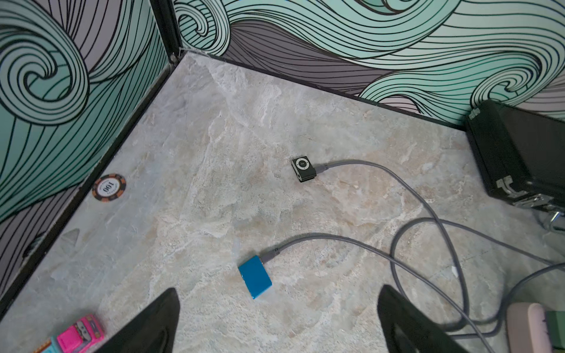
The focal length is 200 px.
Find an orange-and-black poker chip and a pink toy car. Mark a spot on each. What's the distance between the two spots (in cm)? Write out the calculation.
Orange-and-black poker chip: at (109, 187), depth ~ 28.9 cm
Pink toy car: at (81, 333), depth ~ 20.2 cm
Gap across the image ~ 14.4 cm
Depth gap = 28.9 - 20.2 = 8.7 cm
Total distance = sqrt(gap across the image**2 + depth gap**2) = sqrt(14.4**2 + 8.7**2) = 16.8 cm
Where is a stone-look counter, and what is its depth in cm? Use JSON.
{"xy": [214, 137], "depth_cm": 35.1}
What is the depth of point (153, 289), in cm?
24.3
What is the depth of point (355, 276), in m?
0.282
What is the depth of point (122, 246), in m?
0.259
